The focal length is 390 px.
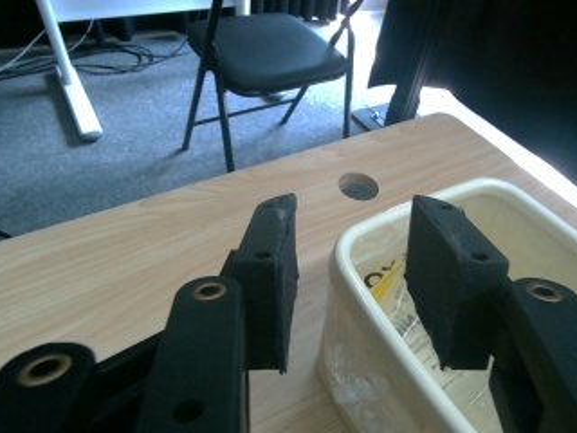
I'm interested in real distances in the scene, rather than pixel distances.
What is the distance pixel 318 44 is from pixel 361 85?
736 mm

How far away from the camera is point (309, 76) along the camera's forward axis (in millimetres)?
1012

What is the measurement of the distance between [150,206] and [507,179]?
1.461 feet

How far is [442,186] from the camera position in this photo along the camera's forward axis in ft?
1.579

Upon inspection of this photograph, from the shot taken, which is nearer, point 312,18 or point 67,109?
point 67,109

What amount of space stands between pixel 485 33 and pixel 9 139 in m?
1.646

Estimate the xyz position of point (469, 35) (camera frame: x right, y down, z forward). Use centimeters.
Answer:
(64.1, -64.1, 133.2)

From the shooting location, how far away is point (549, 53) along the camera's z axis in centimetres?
105.4

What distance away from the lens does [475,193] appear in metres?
0.265

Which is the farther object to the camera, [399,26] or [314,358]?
[399,26]

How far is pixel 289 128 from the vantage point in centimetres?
150.8

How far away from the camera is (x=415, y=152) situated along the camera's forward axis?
0.525 m

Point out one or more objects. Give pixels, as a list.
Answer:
- clear bag (404, 313)

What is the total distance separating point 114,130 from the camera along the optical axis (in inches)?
57.12

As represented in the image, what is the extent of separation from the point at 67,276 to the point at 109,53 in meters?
1.758

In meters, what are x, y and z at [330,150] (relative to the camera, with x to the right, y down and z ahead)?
(0.056, -0.086, 0.511)

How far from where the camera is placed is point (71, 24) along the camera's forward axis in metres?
1.670

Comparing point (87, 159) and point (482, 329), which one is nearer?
point (482, 329)
